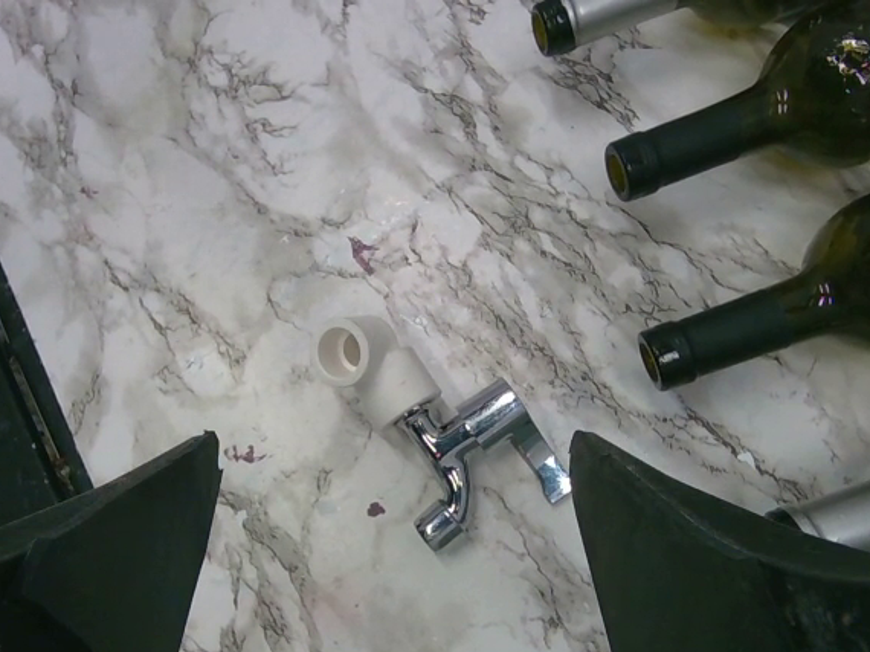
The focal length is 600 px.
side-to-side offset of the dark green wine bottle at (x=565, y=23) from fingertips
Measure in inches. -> Right 3.3 in.
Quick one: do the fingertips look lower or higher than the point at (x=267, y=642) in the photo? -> Higher.
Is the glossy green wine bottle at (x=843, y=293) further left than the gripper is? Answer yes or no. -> No.
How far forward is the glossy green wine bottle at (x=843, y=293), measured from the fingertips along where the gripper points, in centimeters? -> Around 10.1 cm.
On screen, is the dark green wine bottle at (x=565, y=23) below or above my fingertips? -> Above.
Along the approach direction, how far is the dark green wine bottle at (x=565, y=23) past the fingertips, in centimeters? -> Around 24.6 cm.
